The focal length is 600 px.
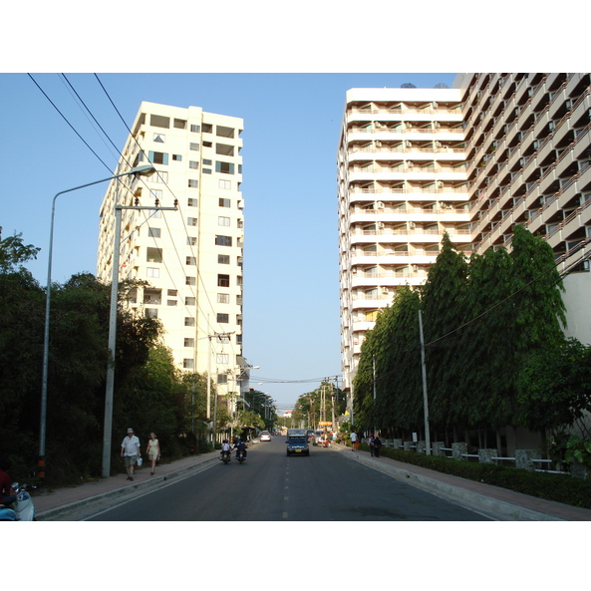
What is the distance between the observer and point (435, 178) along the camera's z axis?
77.1 m

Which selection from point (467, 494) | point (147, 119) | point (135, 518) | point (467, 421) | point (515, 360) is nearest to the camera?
point (135, 518)

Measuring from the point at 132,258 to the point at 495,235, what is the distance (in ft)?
134

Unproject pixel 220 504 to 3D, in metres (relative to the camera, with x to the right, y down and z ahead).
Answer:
(-1.92, 5.37, 15.35)

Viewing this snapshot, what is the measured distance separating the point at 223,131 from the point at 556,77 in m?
44.3

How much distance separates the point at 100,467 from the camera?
23.5 metres

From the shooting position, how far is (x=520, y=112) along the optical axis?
54997 mm

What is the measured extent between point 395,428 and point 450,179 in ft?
136

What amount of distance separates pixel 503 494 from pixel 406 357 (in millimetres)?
23696

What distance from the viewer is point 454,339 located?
31048mm

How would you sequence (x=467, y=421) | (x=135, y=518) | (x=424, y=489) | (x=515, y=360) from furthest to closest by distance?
(x=467, y=421) > (x=515, y=360) > (x=424, y=489) > (x=135, y=518)

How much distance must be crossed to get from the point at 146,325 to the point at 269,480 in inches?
343

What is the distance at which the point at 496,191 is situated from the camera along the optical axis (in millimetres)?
63077

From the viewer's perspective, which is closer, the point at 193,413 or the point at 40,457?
the point at 40,457

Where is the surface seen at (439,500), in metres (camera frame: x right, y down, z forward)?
(4.00, 5.72, 16.68)

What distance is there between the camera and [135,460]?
73.5 ft

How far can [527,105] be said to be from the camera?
52.8 metres

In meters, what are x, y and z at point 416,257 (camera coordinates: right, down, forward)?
(15.23, -4.78, 75.71)

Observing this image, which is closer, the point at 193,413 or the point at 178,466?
the point at 178,466

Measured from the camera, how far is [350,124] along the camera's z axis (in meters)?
79.9

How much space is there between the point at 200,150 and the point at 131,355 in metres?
53.9

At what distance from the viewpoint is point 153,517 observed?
13.0 m

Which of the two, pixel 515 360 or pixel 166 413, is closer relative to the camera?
pixel 515 360
